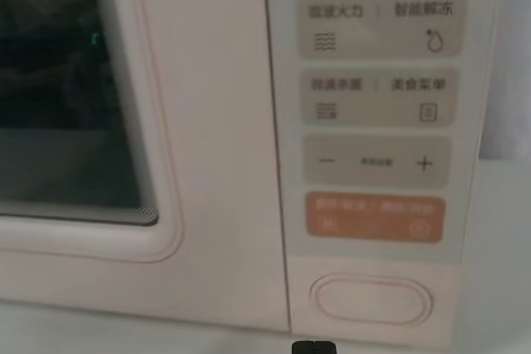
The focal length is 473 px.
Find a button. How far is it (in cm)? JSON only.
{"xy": [370, 299], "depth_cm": 22.3}
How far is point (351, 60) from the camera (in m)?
0.173
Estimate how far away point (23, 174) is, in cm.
24.0
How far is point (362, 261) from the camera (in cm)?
21.4
